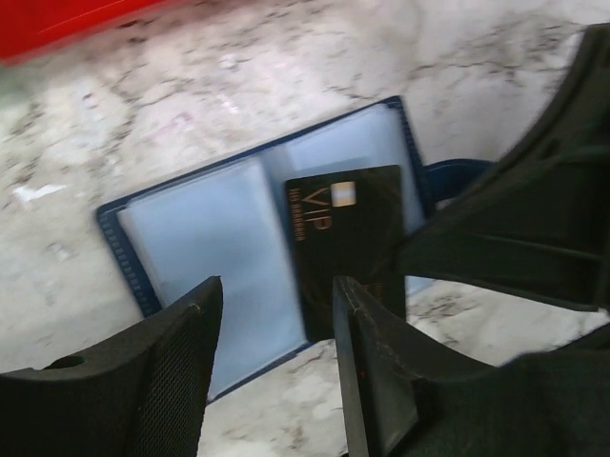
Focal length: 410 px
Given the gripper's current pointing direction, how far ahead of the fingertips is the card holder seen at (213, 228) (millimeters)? Around 42 mm.
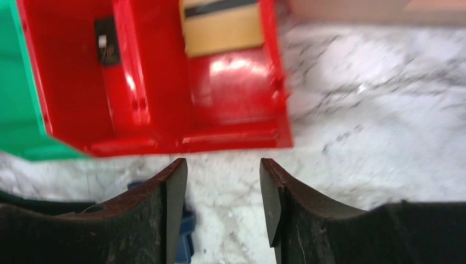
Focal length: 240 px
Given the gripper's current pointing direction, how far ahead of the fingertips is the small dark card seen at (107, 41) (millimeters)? Around 189 mm.
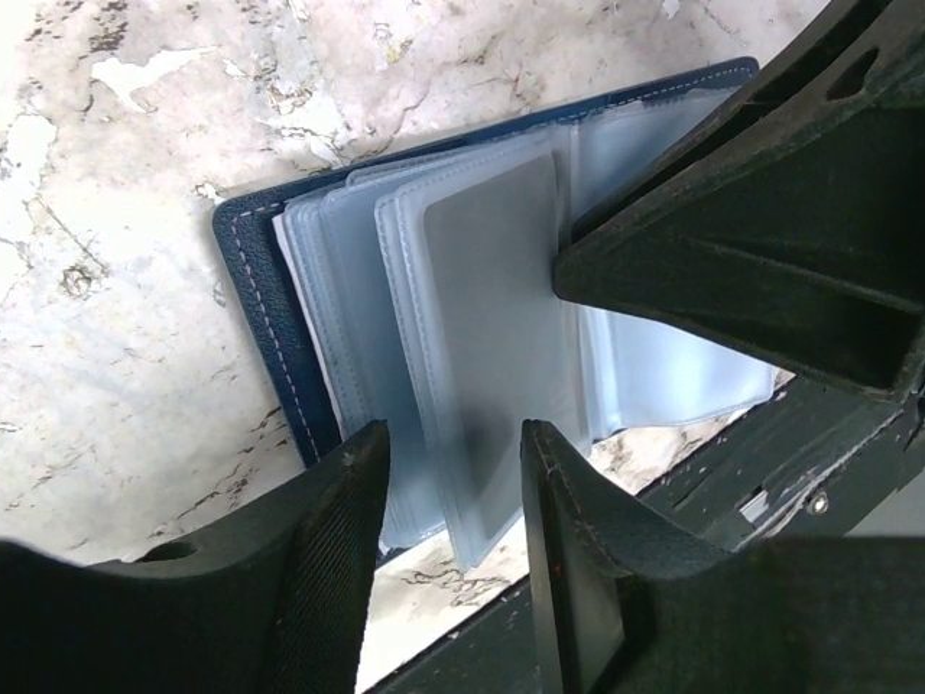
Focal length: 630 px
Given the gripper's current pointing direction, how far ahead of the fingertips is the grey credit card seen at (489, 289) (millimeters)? Around 23 mm.
